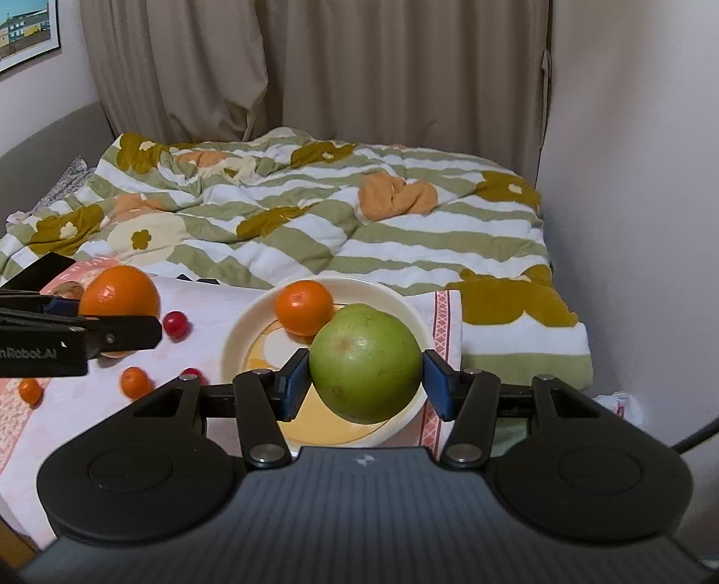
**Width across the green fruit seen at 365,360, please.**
The width across the green fruit seen at 365,360 works out to 44 mm.

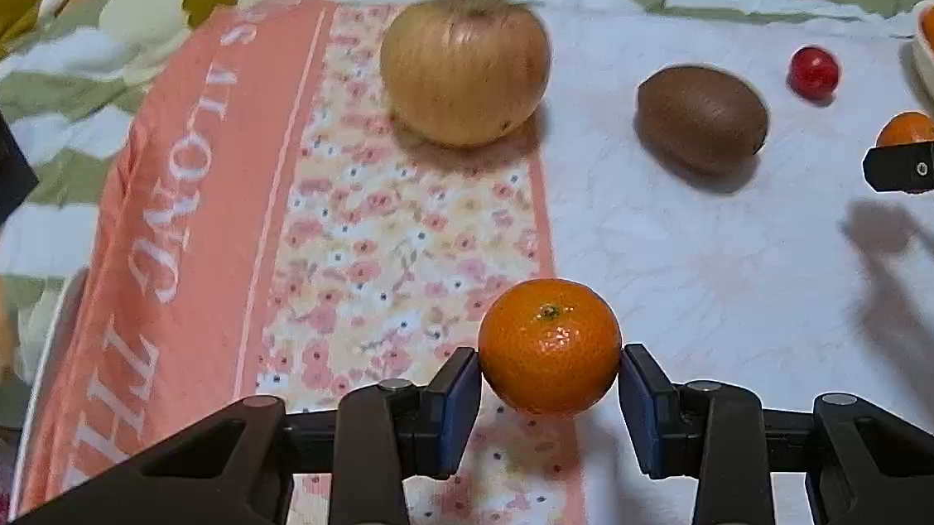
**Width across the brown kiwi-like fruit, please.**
The width across the brown kiwi-like fruit works out to 61 mm.

